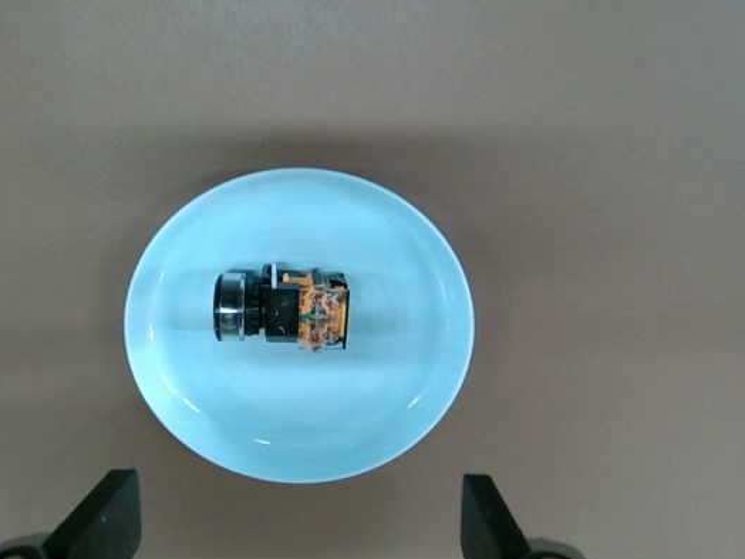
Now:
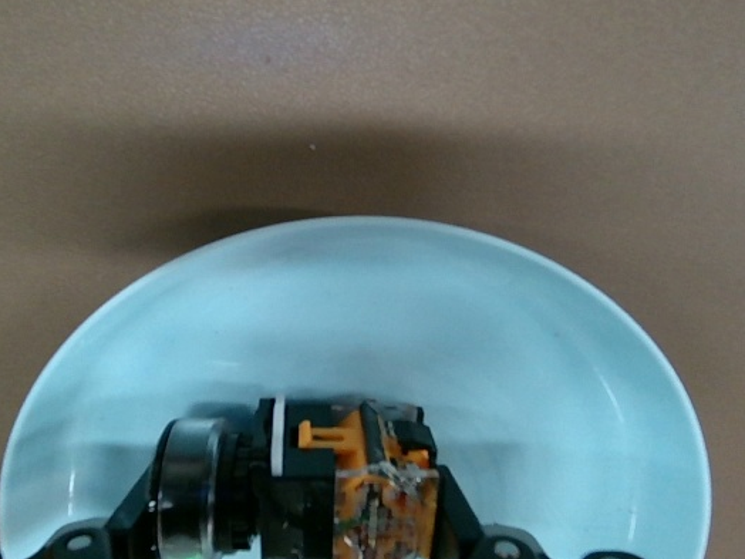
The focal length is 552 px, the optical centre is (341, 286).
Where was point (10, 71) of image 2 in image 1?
[113, 114]
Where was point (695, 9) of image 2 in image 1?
[438, 59]
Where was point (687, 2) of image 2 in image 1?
[433, 56]
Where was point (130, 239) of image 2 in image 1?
[175, 192]
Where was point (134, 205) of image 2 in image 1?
[176, 175]
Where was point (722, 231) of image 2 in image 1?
[473, 165]
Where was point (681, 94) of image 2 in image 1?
[439, 99]
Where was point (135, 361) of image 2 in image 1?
[182, 254]
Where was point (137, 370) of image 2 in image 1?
[183, 258]
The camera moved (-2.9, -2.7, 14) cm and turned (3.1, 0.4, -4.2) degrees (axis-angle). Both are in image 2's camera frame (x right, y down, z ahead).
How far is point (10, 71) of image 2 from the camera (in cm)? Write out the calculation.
Same point in image 1: (113, 114)
Lens distortion: small
Corrected for the turn = (113, 114) rotated by (-3.1, -0.4, 4.2) degrees = (124, 130)
Parallax in x = 124 - 10 = 114 px
Pixels from centre = 124 - 341 = -217 px
Depth = (focal length * move right - pixels from centre * move ahead) / parallax = (552 * (-2.9) - (-217) * 14) / 114 = (-1600.8 - (-3038)) / 114 = 1437.2 / 114 = 12.6 cm
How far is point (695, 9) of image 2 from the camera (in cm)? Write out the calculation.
Same point in image 1: (438, 59)
Lens distortion: small
Corrected for the turn = (438, 59) rotated by (-3.1, -0.4, 4.2) degrees = (447, 101)
Parallax in x = 447 - 695 = -248 px
Pixels from centre = 447 - 341 = 106 px
Depth = (focal length * move right - pixels from centre * move ahead) / parallax = (552 * (-2.9) - 106 * 14) / (-248) = (-1600.8 - 1484) / (-248) = -3084.8 / (-248) = 12.4 cm
